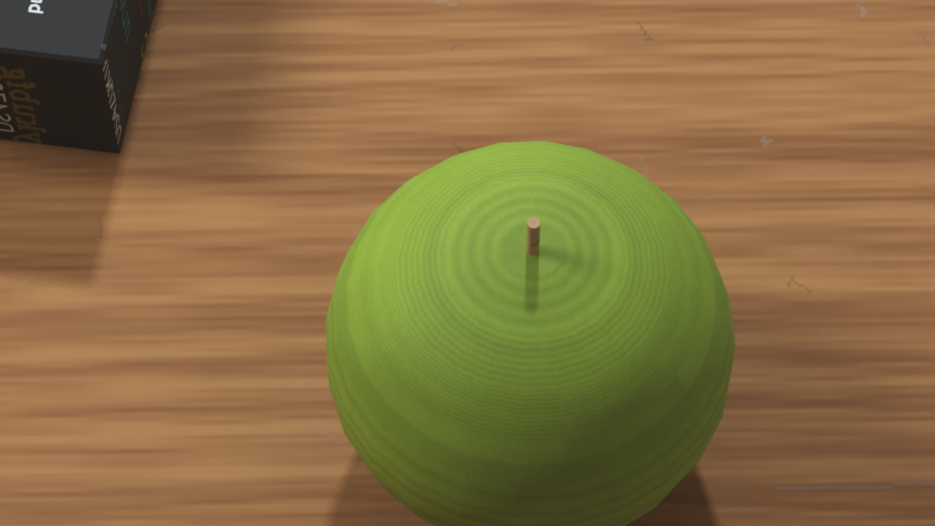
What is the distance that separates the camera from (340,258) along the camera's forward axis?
0.64m

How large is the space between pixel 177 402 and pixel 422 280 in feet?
0.30

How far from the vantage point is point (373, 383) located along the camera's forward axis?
56.1 centimetres

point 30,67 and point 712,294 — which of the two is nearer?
point 712,294

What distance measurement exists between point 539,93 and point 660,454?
12.9cm

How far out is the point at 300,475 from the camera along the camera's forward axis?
61.5 cm

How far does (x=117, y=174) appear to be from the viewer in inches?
25.69

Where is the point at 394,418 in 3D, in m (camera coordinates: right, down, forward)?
(-0.014, 0.030, 0.559)

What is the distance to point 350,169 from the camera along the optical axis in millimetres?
653

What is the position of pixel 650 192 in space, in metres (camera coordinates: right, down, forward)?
(0.036, -0.014, 0.574)

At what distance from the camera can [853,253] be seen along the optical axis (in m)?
0.64

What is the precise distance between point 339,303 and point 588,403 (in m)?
0.06

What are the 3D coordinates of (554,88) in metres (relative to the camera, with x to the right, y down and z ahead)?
(0.020, -0.040, 0.664)

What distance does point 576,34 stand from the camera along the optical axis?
67.1cm

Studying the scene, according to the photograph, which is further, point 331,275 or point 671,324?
point 331,275

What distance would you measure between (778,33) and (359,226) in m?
0.11

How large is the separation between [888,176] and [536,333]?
0.14 m

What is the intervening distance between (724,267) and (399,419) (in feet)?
0.37

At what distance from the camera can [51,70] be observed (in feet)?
2.06

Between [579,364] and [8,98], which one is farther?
[8,98]

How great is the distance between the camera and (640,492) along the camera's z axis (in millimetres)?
566
